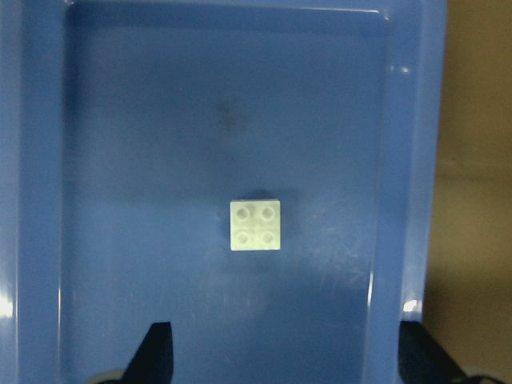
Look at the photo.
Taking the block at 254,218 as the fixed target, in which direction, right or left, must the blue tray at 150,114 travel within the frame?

Right.

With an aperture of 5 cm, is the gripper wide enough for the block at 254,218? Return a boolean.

True

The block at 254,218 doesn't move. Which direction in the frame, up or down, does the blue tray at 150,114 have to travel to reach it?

Down.

